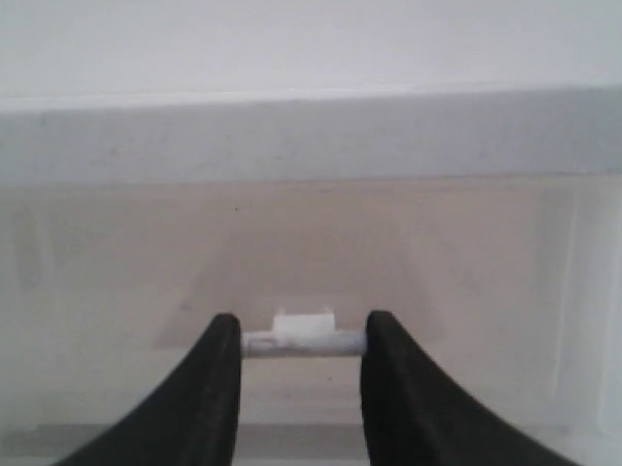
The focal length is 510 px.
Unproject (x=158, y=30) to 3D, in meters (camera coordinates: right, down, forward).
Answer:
(-0.093, -0.123, 0.309)

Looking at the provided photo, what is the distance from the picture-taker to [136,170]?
10.4 cm

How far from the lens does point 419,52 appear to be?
324 millimetres

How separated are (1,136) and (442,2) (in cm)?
28.7

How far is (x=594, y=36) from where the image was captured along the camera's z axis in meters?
0.325

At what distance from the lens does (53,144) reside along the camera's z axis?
0.339ft

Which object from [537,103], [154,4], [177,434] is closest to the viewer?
[177,434]

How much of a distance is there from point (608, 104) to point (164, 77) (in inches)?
10.91

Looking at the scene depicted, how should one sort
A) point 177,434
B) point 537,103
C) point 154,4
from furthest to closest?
point 154,4 → point 537,103 → point 177,434

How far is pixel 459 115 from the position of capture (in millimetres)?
99

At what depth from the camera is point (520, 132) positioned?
99 mm

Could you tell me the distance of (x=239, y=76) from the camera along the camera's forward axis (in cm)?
32.2

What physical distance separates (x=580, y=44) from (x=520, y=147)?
281 millimetres

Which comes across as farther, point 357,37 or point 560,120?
point 357,37

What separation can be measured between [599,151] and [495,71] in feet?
0.829

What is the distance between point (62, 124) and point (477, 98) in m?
0.082

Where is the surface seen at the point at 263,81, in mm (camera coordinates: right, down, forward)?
(-30, -97, 324)

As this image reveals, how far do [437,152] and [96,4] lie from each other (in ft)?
0.932

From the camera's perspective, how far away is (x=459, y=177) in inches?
4.06

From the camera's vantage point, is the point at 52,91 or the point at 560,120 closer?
the point at 560,120

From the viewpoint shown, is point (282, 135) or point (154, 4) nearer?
point (282, 135)

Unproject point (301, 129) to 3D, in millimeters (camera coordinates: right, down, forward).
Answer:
(-2, -20, 101)

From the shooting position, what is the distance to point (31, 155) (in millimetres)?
104
